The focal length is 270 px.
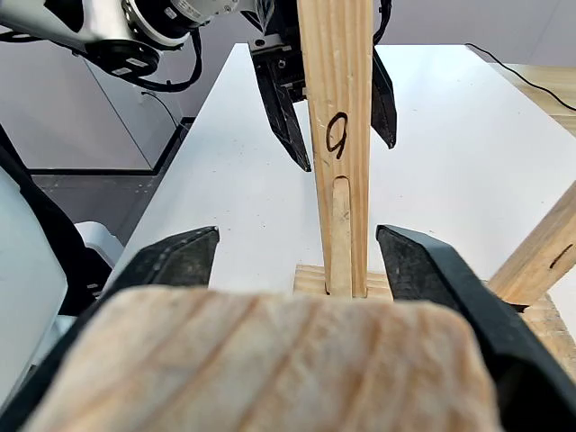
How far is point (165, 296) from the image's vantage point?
2.49 inches

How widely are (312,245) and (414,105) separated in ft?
1.337

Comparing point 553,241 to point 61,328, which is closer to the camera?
point 553,241

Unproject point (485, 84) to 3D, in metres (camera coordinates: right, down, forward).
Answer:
(0.425, -0.310, 0.608)

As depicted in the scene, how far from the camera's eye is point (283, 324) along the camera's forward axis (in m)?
0.061

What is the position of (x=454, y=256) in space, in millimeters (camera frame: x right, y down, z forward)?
(41, 9, 70)

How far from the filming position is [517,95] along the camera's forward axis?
56.4cm

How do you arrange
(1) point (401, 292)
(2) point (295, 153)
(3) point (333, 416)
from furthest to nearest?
1. (2) point (295, 153)
2. (1) point (401, 292)
3. (3) point (333, 416)

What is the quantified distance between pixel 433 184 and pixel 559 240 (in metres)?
0.229

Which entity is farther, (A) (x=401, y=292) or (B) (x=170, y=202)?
(B) (x=170, y=202)

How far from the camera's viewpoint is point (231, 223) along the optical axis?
0.345 meters

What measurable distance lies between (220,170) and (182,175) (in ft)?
0.192

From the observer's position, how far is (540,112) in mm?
514

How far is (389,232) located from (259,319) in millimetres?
59

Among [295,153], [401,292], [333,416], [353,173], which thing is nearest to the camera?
[333,416]

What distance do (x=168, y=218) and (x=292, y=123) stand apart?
0.787ft

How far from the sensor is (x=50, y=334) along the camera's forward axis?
234 mm

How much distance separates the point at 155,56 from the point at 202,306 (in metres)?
0.327

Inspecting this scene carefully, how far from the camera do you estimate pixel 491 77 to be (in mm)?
629

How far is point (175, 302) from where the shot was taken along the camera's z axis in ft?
0.204

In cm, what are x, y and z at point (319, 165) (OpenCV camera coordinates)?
(1.3, -3.1, 14.4)

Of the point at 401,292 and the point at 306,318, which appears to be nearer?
the point at 306,318

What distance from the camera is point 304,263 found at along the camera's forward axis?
0.987 feet
